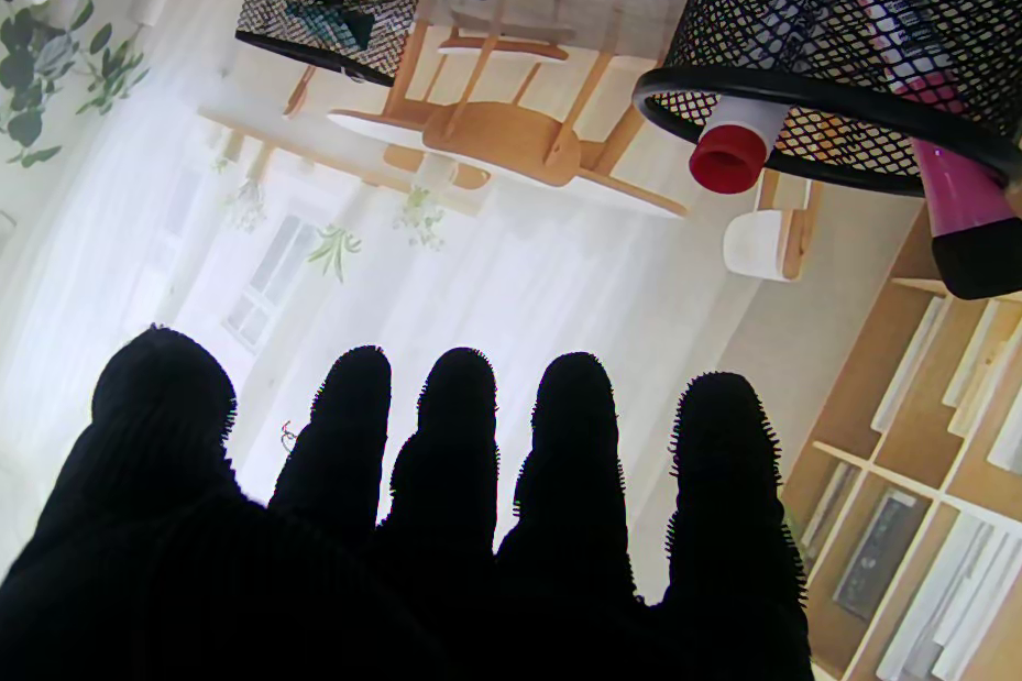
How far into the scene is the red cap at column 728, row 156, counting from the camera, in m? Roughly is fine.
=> Roughly 0.13 meters.
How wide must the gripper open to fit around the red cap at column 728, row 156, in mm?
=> It measures about 14 millimeters.
